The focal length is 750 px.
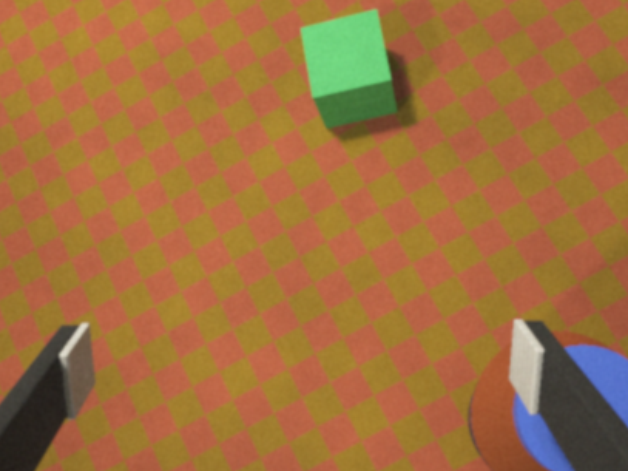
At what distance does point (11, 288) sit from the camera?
0.369 m

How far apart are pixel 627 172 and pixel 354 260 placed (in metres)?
0.125

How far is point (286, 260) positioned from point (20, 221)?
5.53 inches

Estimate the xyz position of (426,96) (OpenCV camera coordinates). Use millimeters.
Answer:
(53, -65, 354)

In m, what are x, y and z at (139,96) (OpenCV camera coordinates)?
(-0.089, -0.071, 0.383)

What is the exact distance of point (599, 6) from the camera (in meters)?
0.349

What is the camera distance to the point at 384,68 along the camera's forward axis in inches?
12.73

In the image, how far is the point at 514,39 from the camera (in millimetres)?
353

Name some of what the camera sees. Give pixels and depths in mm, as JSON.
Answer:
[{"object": "bottle", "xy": [533, 431], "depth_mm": 166}, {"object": "block", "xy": [349, 70], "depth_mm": 326}]

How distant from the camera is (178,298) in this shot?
0.352 meters

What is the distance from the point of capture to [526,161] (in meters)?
0.337

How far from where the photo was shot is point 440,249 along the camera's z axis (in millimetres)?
334

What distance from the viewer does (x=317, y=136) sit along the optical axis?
359mm
